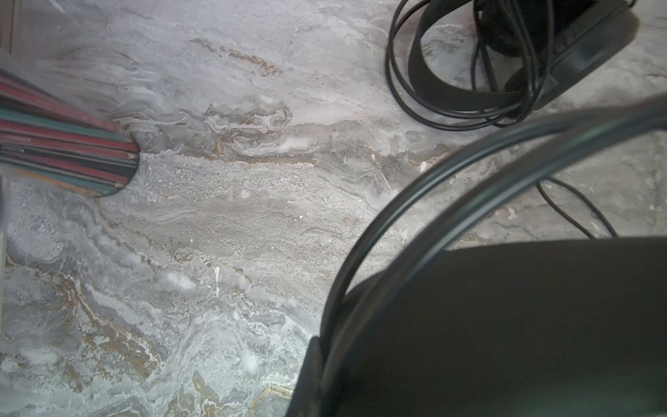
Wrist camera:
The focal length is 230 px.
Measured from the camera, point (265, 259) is 26.4 cm away.
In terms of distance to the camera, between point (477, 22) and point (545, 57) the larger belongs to point (477, 22).
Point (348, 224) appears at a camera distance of 27.2 cm.
